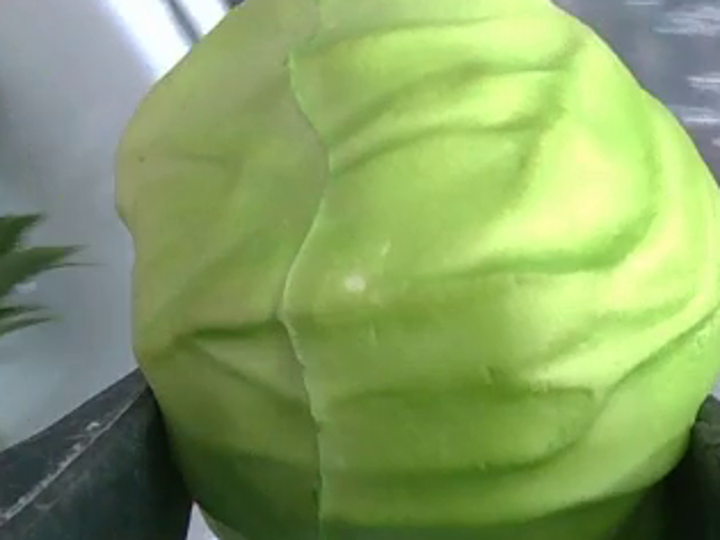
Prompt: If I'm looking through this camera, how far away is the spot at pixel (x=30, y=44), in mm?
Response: Roughly 257 mm.

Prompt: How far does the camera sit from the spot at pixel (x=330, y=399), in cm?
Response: Roughly 10.3 cm.

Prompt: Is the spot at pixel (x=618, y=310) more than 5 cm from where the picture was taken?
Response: Yes.

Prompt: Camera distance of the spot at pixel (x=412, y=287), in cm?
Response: Roughly 9.9 cm.

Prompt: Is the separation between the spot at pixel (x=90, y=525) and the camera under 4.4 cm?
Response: No.

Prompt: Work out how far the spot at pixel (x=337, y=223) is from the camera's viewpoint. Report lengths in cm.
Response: Roughly 10.2 cm.

